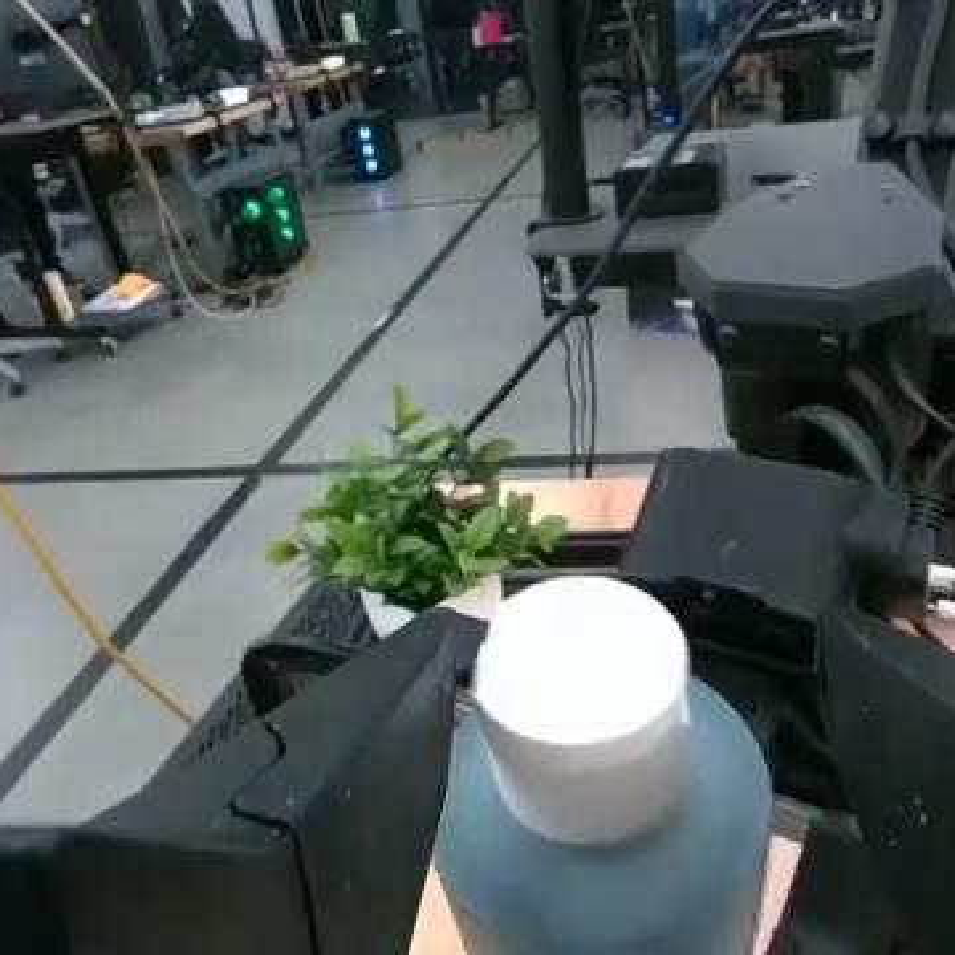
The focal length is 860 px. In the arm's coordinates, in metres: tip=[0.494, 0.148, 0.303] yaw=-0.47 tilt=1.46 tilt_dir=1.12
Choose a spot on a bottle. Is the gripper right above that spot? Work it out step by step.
Bottle: pixel (603, 839)
Going straight down, the gripper lands at: (627, 636)
Gap right in the picture ≈ -0.006 m
Gap up in the picture ≈ -0.012 m
Picture right, in the arm's axes = (cos(yaw), sin(yaw)) = (cos(-0.47), sin(-0.47)) = (0.892, -0.453)
Picture up, in the arm's axes = (-sin(yaw), cos(yaw)) = (0.453, 0.892)
Move = gap right × picture right + gap up × picture up = -0.006 × (0.892, -0.453) + (-0.012) × (0.453, 0.892) = (-0.011, -0.008) m
Goal = tip + move = (0.494, 0.148) + (-0.011, -0.008) = (0.483, 0.140) m
Length of the move = √((-0.011)² + (-0.008)²) = 0.014 m
Lined up (within 0.02 m)? 0.014 < 0.02, so yes
